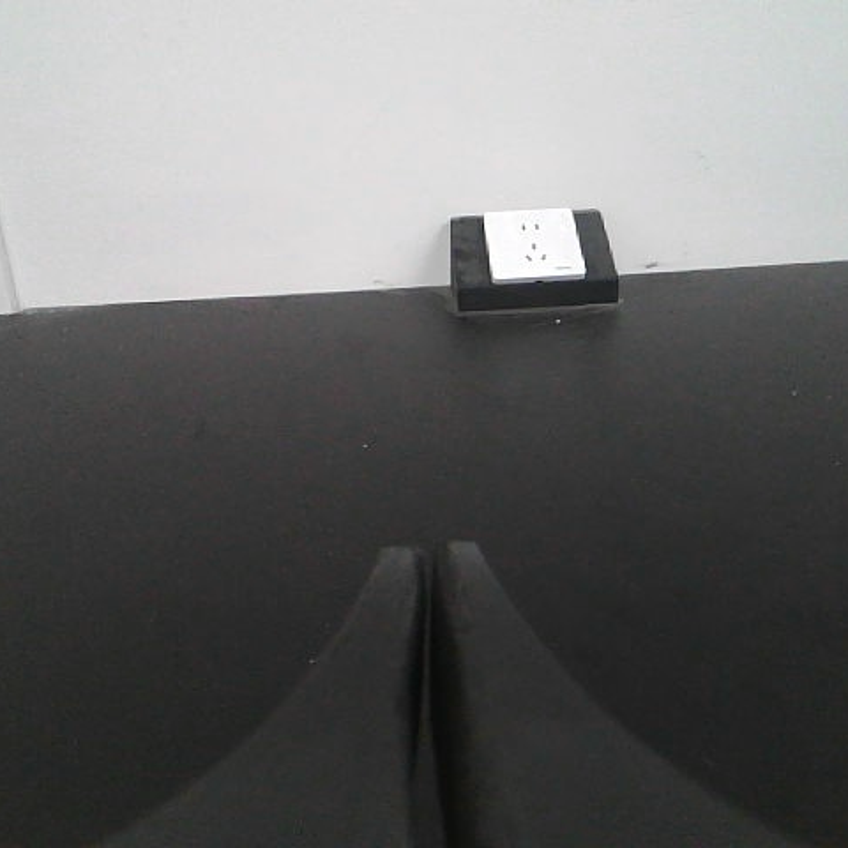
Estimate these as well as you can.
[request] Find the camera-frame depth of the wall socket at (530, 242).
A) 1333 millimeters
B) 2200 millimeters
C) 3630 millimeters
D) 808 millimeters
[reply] D
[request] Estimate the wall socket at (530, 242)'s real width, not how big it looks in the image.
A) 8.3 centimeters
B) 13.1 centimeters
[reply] A
